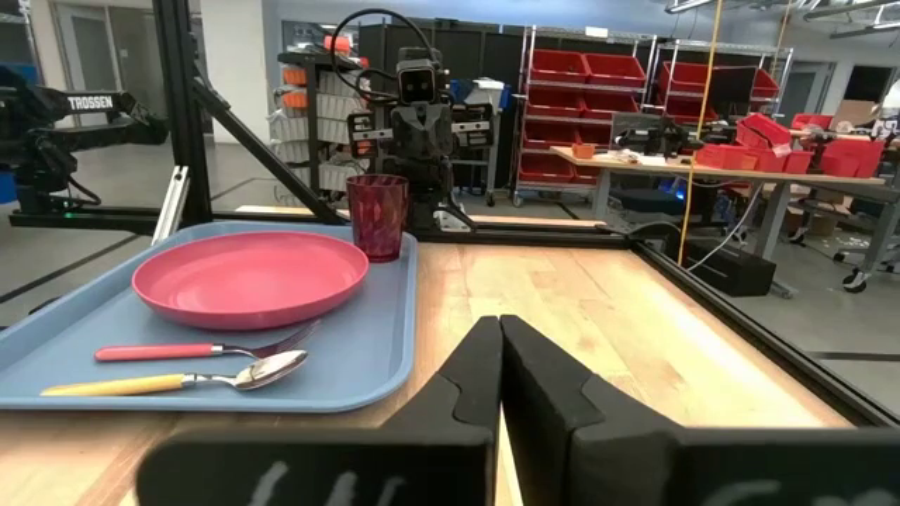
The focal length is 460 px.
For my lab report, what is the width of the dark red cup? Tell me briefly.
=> Looks like 8 centimeters.
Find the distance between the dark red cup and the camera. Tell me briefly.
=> 60 centimeters, roughly.
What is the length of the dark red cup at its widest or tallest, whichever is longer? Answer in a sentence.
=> That's around 12 centimeters.
